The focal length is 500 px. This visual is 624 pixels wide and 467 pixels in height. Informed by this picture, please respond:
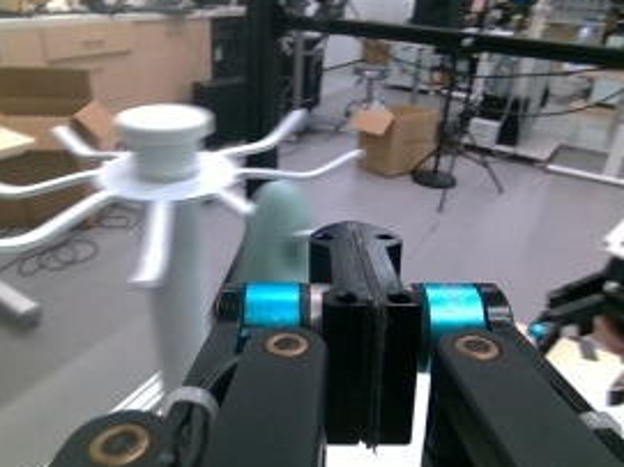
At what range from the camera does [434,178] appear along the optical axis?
9.971ft

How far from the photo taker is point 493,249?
2.336 meters

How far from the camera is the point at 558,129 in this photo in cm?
425.2

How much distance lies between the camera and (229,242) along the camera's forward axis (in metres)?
2.252

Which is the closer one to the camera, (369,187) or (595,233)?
(595,233)

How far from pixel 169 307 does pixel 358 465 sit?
45.2 cm

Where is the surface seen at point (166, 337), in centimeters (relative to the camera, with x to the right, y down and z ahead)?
(-4.8, 3.4, 16.4)

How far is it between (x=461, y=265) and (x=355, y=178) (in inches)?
42.00

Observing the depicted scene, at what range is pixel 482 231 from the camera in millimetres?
2497

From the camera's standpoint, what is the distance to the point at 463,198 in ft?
9.354

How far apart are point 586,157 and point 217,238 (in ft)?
9.377

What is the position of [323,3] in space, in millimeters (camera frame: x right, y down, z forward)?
(30, -619, 1345)

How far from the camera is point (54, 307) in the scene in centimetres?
174.0

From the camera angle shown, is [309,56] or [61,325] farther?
[309,56]

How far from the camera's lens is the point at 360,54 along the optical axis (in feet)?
15.061

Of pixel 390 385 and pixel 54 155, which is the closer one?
pixel 390 385

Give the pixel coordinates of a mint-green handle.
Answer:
(275, 235)

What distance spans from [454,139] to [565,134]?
130.3 cm
